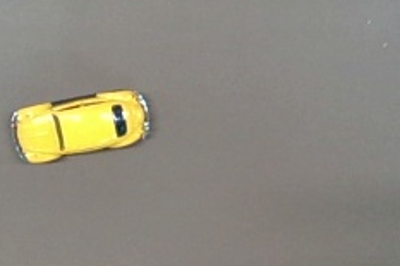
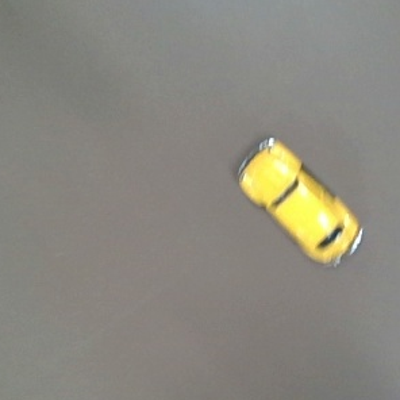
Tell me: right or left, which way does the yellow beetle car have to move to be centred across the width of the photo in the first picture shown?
right
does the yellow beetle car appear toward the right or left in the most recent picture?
right
